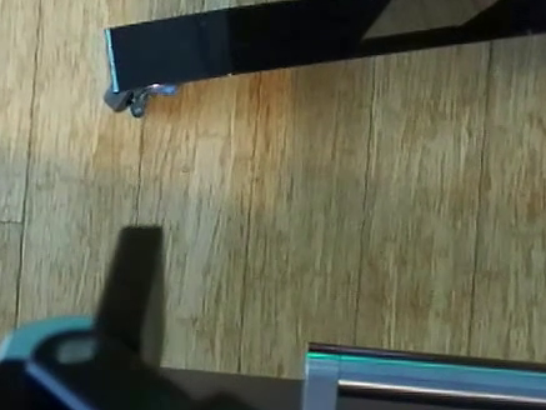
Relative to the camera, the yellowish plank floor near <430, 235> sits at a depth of 40.7in.
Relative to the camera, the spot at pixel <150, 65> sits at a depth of 39.1in.
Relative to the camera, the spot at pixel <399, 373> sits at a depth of 10.6in.
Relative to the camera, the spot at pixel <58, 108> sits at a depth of 42.9in.
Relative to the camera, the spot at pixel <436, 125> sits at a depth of 40.6in.
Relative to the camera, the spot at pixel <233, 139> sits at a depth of 41.1in.
